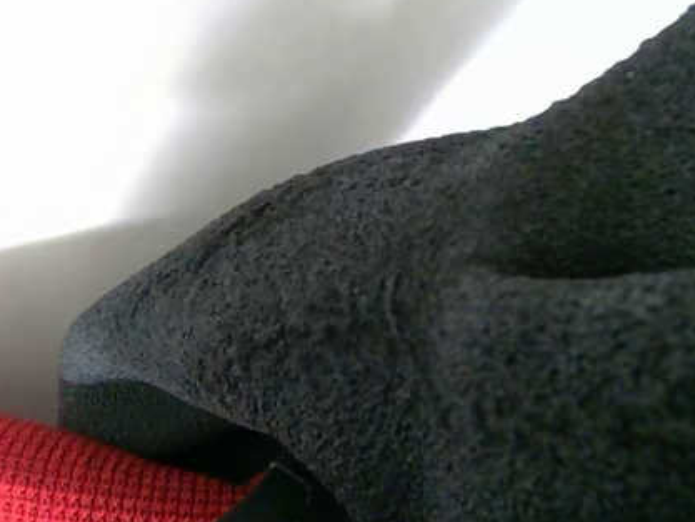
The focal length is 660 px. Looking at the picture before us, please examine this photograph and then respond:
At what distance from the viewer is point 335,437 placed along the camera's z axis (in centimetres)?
6.9

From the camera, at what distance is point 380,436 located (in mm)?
66

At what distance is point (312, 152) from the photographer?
0.585 ft

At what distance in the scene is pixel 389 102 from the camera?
0.182 meters

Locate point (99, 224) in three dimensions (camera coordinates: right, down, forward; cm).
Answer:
(-6.2, -0.9, 16.0)

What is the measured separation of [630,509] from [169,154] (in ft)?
0.445

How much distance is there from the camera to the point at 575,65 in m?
0.205

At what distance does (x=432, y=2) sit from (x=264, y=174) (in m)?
0.062

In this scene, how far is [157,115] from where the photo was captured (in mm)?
155

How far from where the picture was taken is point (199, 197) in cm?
16.9

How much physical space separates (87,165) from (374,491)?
4.62 inches

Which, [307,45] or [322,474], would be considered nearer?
[322,474]

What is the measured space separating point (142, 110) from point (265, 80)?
3.1cm

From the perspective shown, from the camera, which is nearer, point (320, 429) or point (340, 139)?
point (320, 429)

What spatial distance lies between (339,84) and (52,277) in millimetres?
89

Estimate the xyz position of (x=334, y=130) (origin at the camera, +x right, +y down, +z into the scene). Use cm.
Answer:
(-0.4, -3.5, 17.9)

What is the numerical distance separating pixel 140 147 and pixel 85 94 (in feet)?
0.058

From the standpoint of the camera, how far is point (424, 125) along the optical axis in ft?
0.626

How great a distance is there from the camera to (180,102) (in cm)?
15.6

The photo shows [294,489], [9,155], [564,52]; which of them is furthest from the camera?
[564,52]

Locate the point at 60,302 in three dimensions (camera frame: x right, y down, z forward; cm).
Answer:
(-7.4, 1.1, 16.5)

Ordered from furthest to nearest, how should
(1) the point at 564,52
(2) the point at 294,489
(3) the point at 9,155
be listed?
(1) the point at 564,52, (3) the point at 9,155, (2) the point at 294,489

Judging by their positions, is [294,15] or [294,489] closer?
[294,489]
